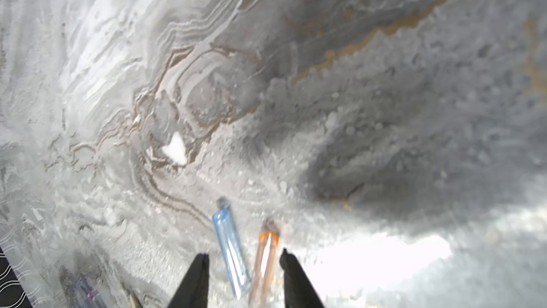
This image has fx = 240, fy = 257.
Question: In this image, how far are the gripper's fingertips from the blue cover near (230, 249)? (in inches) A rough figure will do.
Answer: Around 2 inches

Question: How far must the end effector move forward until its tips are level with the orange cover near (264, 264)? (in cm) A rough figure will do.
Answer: Around 3 centimeters

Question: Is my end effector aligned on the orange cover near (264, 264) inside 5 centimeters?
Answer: Yes

